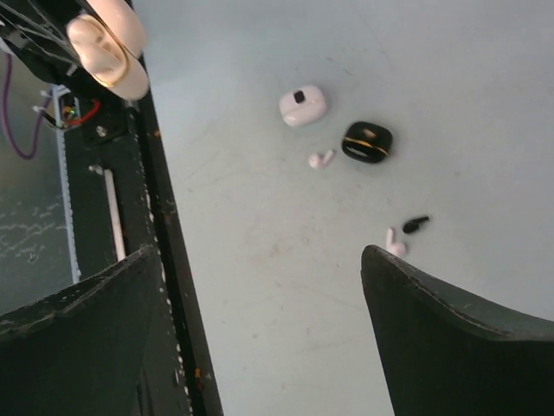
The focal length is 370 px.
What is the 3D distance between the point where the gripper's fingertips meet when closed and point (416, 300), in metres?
0.07

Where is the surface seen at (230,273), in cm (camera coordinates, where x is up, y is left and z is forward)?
(-7.6, 5.4, 43.3)

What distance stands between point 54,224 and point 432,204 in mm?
486

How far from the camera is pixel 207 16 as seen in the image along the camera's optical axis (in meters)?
0.55

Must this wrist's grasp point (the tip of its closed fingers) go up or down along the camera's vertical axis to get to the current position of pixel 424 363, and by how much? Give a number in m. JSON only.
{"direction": "down", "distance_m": 0.020}

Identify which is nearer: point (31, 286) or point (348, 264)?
point (348, 264)

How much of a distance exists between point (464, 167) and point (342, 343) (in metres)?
0.23

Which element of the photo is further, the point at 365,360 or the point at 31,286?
the point at 31,286

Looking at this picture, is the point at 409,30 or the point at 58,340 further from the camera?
the point at 409,30

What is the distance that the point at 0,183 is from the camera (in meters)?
0.55

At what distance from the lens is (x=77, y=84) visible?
49.0cm

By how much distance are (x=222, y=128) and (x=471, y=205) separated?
0.31 meters

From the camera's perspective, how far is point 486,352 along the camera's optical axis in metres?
0.07

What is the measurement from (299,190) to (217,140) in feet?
0.43

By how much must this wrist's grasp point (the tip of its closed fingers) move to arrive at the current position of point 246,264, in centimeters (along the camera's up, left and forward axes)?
(-4.8, 2.9, 28.2)

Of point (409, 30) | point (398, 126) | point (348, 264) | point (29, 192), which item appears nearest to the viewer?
point (348, 264)

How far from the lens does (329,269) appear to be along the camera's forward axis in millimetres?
409

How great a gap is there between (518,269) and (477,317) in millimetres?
351

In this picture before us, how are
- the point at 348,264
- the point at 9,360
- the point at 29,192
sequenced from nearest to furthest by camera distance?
the point at 9,360 → the point at 348,264 → the point at 29,192

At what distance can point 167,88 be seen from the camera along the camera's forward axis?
20.73 inches

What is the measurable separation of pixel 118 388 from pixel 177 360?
342mm

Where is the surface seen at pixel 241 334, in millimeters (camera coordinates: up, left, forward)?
(-141, 39, 412)

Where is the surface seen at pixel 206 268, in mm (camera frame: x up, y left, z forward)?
(-72, 84, 442)

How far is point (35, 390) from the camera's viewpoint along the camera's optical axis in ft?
0.22

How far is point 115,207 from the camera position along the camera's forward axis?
1.605 feet

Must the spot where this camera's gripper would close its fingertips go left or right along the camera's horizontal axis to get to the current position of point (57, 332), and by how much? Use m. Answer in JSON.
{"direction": "left", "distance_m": 0.038}

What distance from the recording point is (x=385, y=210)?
16.23 inches
